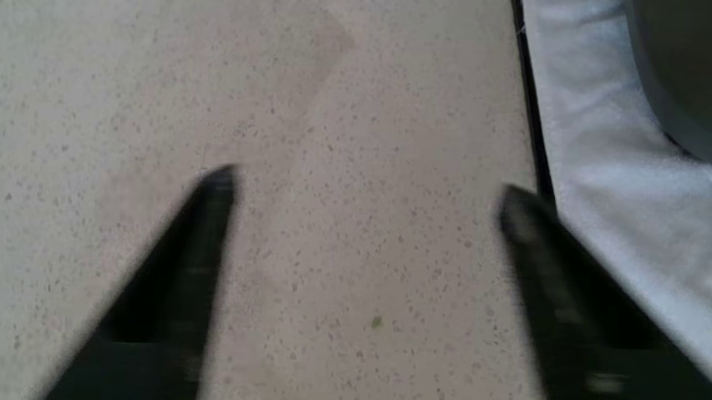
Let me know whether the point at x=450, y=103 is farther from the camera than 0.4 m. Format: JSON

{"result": false}

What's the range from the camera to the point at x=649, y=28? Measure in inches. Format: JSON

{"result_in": 11.3}

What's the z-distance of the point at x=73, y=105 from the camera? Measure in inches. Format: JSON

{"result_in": 12.7}

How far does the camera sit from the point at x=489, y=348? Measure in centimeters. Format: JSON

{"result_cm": 27.6}

